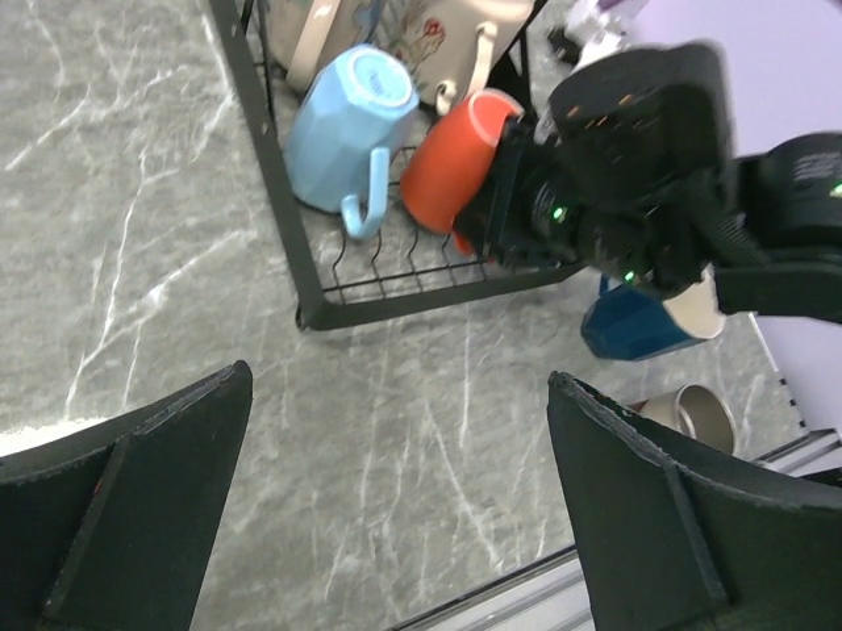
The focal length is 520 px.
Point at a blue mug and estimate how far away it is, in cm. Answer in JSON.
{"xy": [351, 125], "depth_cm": 34.9}
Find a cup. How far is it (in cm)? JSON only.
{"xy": [449, 167], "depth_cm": 40.5}
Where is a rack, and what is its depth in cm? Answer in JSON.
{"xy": [408, 270], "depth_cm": 47.0}
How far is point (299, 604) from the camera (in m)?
0.338
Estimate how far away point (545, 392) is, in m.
0.489
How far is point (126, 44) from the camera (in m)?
0.425
